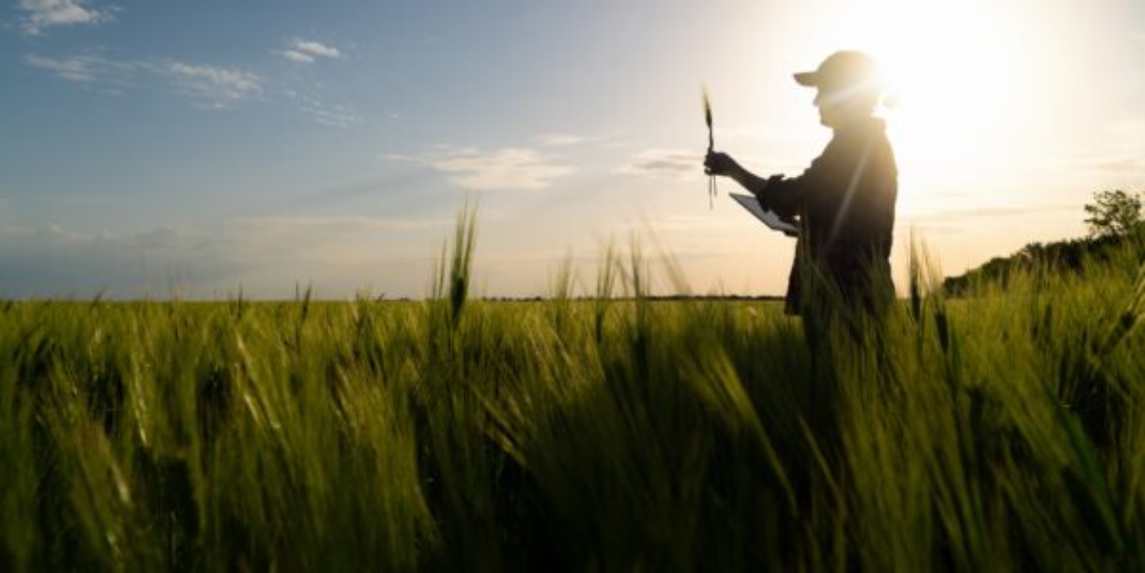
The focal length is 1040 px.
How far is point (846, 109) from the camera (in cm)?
351.1
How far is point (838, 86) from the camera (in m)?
3.575
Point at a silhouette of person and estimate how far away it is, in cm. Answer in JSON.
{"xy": [836, 191], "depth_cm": 348.5}
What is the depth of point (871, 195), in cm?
347.8
